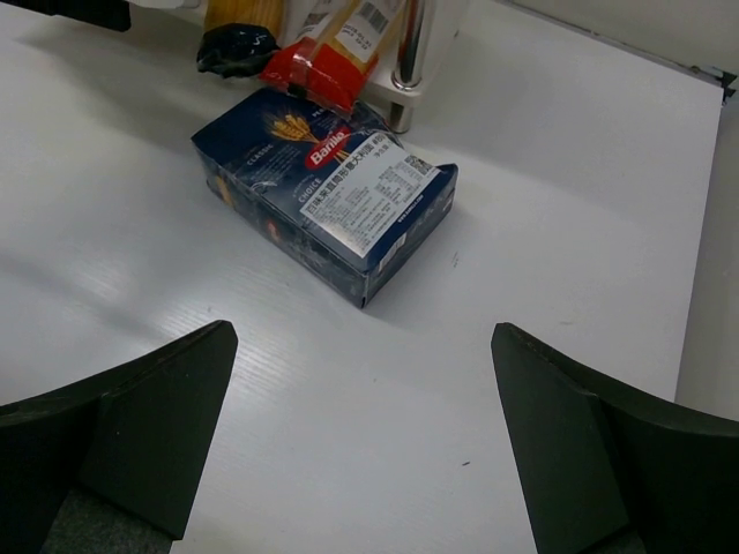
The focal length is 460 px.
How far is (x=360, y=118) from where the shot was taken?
0.41 metres

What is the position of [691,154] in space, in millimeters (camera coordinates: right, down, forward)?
(361, -139, 520)

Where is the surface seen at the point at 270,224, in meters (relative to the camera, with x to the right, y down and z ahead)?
(-0.094, -0.042, 0.391)

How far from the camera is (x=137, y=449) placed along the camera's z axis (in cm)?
9.1

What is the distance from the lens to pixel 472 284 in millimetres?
436

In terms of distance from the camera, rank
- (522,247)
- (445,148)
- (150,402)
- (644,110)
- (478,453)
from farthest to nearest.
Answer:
(644,110), (445,148), (522,247), (478,453), (150,402)

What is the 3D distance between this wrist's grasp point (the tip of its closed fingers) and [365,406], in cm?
25.6

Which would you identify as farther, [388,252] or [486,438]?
[486,438]

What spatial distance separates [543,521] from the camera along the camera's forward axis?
0.10 metres

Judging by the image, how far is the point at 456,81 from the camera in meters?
0.53

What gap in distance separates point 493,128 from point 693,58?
30.2 cm

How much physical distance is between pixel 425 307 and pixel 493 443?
13.2cm

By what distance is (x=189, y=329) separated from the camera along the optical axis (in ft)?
1.30

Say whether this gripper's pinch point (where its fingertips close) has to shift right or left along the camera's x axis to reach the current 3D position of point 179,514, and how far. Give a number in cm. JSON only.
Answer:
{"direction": "left", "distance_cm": 4.4}

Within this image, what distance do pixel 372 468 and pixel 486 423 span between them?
0.10m

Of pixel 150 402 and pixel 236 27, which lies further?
pixel 236 27

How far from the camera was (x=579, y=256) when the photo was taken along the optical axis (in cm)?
45.7

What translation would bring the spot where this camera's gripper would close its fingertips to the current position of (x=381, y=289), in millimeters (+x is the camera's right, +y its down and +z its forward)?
(8, -5, 276)

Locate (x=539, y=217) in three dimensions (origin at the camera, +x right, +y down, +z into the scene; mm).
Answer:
(166, -58, 469)

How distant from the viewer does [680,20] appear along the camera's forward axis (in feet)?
1.77

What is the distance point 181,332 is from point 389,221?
207mm

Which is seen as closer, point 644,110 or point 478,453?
point 478,453

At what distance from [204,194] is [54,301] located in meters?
0.16

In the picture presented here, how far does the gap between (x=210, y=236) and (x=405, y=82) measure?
234mm

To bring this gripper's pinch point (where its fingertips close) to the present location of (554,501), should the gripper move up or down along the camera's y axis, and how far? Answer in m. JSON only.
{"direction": "down", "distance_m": 0.030}

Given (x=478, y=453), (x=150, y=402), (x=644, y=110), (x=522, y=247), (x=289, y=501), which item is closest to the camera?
(x=150, y=402)

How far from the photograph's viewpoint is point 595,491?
79 millimetres
